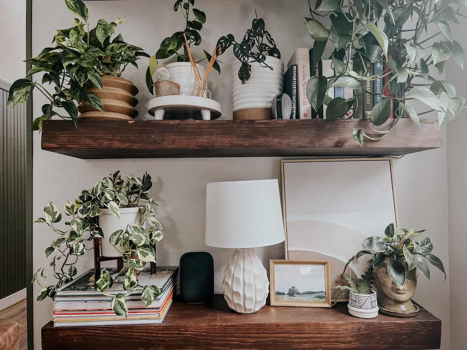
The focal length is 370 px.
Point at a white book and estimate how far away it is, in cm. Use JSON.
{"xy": [303, 80], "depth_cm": 120.8}
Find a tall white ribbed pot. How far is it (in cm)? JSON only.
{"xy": [257, 89], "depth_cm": 122.4}
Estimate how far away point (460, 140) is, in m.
1.366
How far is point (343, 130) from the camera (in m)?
1.149
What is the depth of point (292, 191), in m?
1.388
